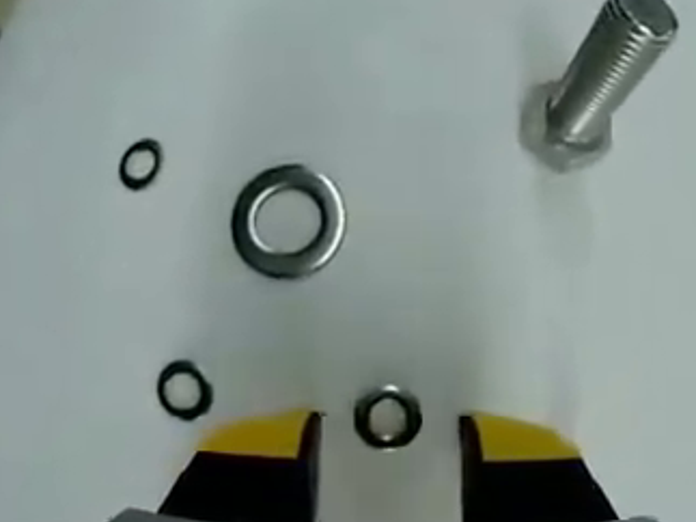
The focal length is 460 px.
From the camera's view, would pushing the small steel washer seen at (283, 177) on its left side make it slide toward the large bolt seen at (565, 121)?
yes
Which side of the small steel washer seen at (283, 177), right or left in the camera view, faces away from the large bolt seen at (565, 121)?
left
